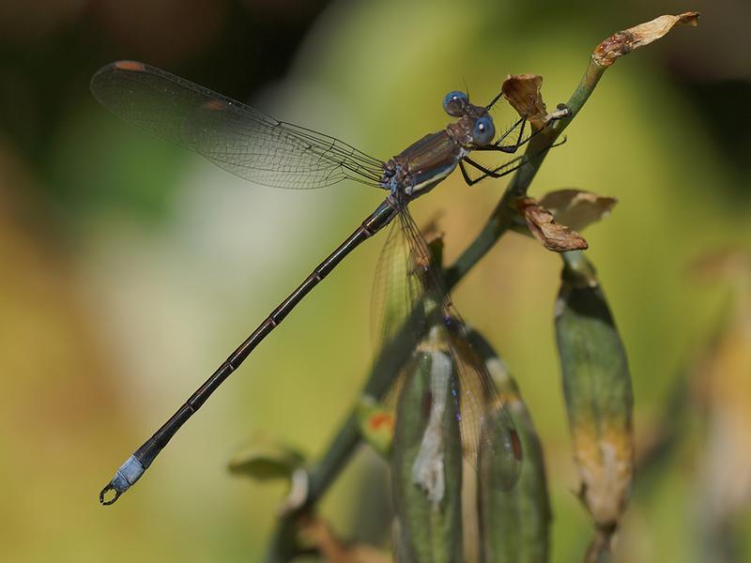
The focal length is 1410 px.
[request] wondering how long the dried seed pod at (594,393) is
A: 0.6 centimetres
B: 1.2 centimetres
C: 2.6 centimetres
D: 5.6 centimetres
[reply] C
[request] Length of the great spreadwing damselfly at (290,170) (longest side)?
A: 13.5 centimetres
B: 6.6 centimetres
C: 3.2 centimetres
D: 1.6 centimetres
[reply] B
